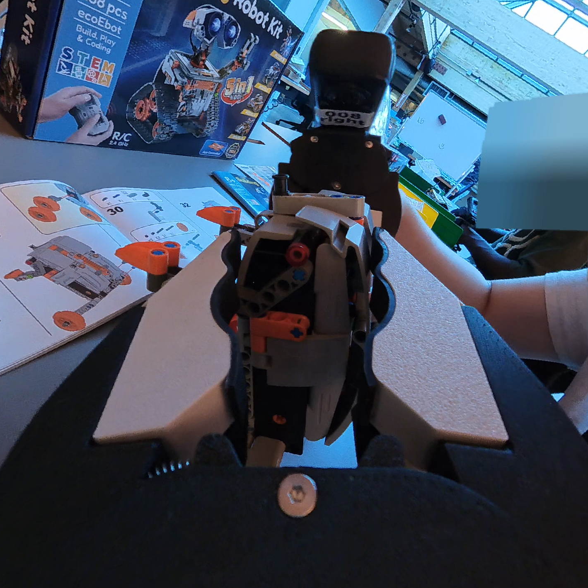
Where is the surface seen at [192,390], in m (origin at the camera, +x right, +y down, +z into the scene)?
(-0.021, 0.019, 0.073)

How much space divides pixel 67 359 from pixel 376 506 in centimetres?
19.2

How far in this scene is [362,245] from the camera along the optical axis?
0.378 feet

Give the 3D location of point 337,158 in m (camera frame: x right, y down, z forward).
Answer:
(0.033, -0.101, 0.234)

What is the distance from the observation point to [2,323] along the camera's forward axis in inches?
7.18

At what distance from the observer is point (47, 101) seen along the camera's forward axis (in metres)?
0.29

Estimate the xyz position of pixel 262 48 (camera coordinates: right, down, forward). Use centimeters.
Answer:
(-4.1, -33.1, 41.7)

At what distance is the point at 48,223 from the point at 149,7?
22.4 cm

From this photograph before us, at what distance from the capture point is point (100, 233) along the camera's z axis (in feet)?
0.81

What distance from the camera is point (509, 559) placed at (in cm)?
4.6

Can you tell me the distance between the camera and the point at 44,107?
0.958 feet

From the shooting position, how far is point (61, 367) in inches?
7.33

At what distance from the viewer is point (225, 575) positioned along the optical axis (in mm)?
47

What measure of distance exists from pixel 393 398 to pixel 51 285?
21.7 cm

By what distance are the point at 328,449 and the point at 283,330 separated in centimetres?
15.5

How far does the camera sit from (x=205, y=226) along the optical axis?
14.12 inches

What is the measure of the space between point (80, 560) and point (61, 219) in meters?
0.25

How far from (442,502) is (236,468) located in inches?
1.24
